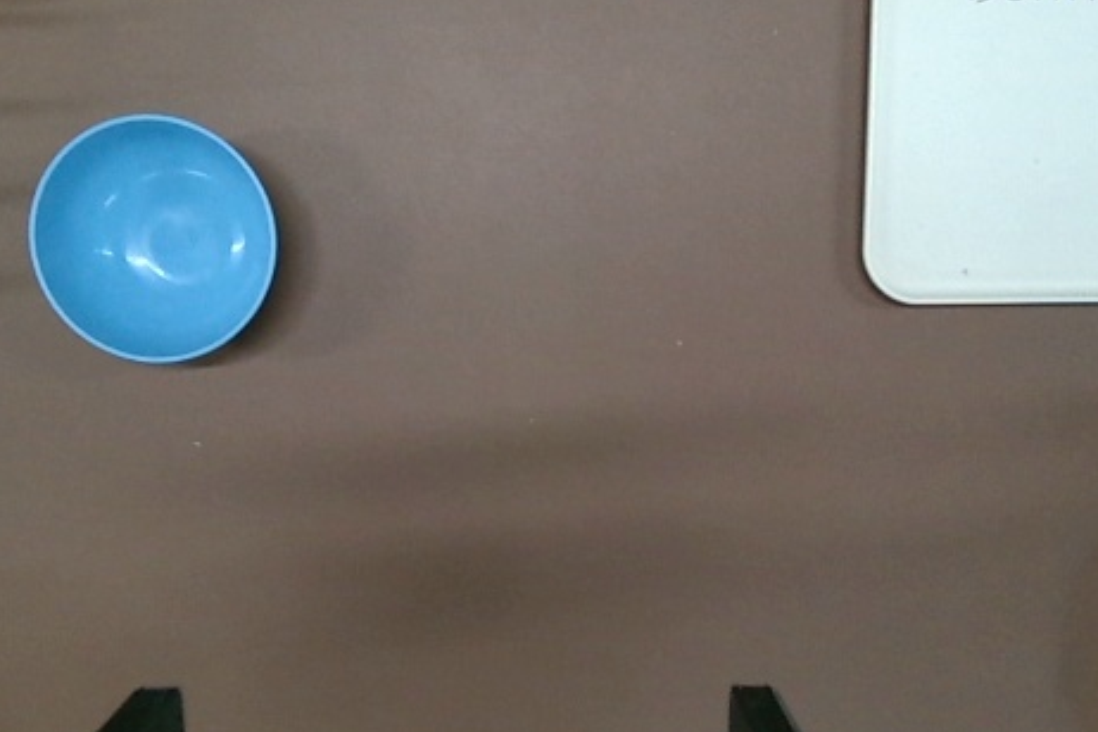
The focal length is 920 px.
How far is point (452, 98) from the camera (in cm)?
53.8
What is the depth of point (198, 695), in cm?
58.2
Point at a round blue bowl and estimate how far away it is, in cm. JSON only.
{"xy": [155, 234], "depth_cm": 53.5}
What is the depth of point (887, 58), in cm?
53.9
